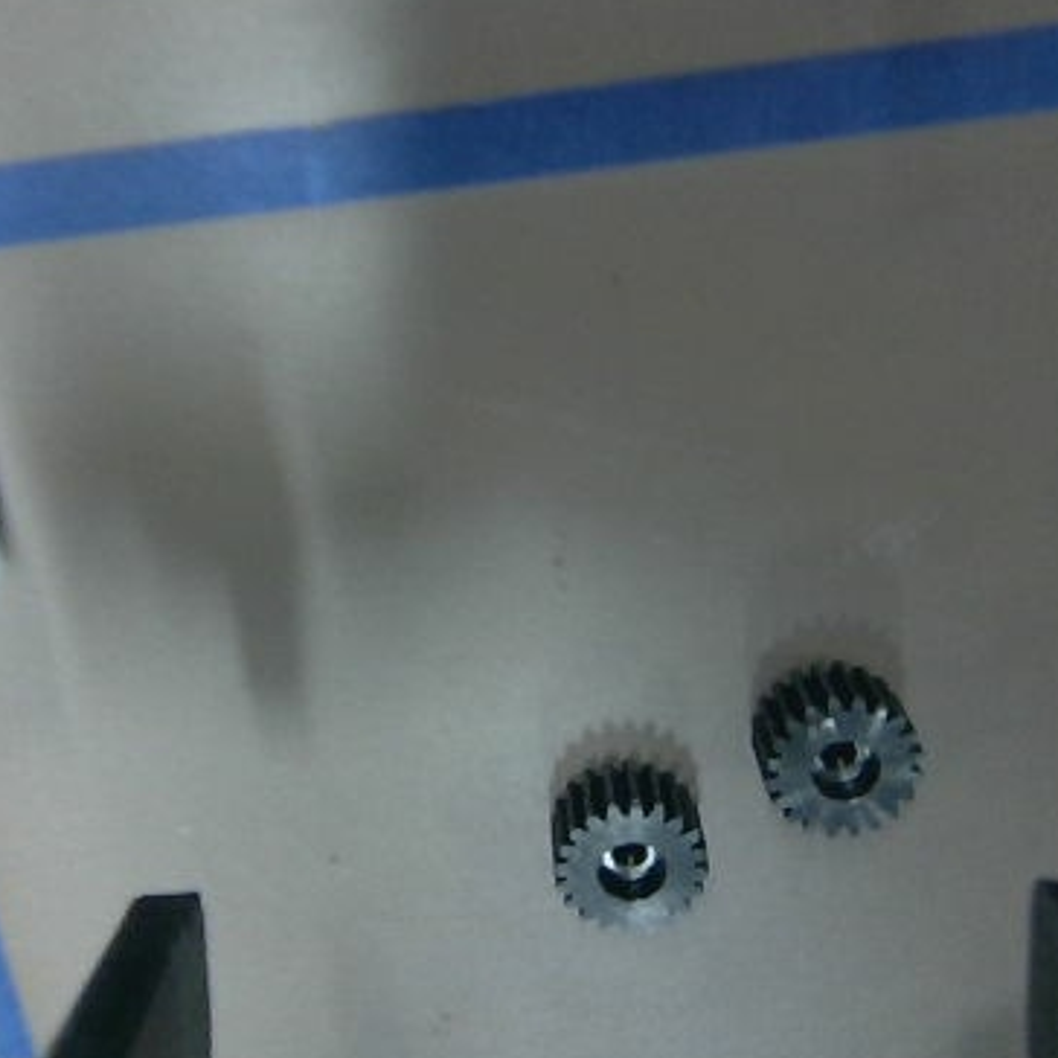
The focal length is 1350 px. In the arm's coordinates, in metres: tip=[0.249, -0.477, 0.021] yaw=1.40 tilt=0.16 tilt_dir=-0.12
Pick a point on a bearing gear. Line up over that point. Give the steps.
Bearing gear: pixel (835, 739)
Where the gripper would land: (593, 788)
Offset right in the picture ≈ 0.032 m
Offset up in the picture ≈ 0.011 m
Picture right, in the arm's axes = (cos(yaw), sin(yaw)) = (cos(1.40), sin(1.40)) = (0.170, 0.985)
Picture up, in the arm's axes = (-sin(yaw), cos(yaw)) = (-0.985, 0.170)
Move = offset right · picture right + offset up · picture up = 0.032 · (0.170, 0.985) + 0.011 · (-0.985, 0.170) = (-0.005, 0.033) m
Goal = tip + move = (0.249, -0.477) + (-0.005, 0.033) = (0.244, -0.444) m
Distance to move = √((-0.005)² + 0.033²) = 0.033 m
Already lined up (within 0.02 m)? 0.033 ≥ 0.02, so no
